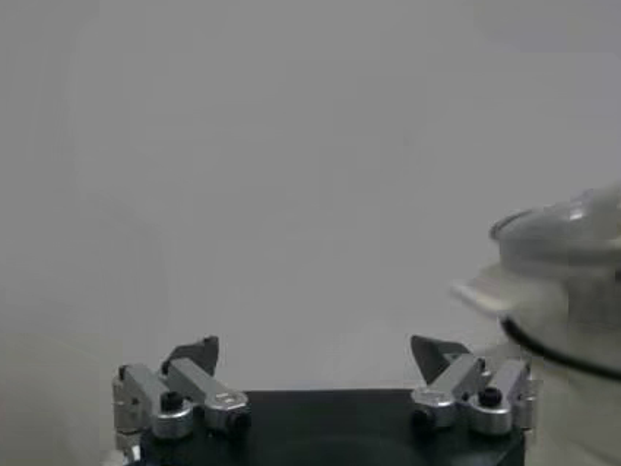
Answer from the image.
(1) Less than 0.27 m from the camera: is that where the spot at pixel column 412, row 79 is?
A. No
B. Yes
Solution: A.
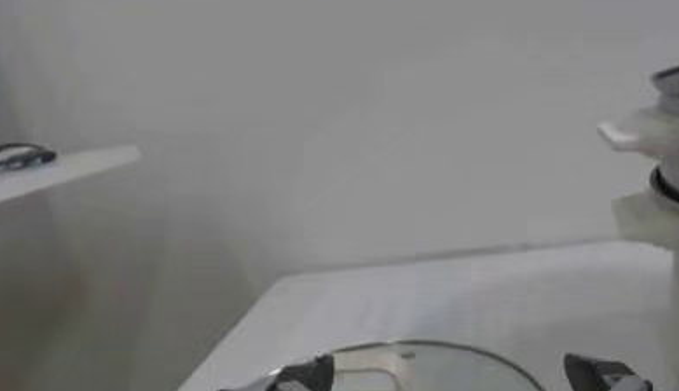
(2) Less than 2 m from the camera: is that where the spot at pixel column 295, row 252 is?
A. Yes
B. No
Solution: A.
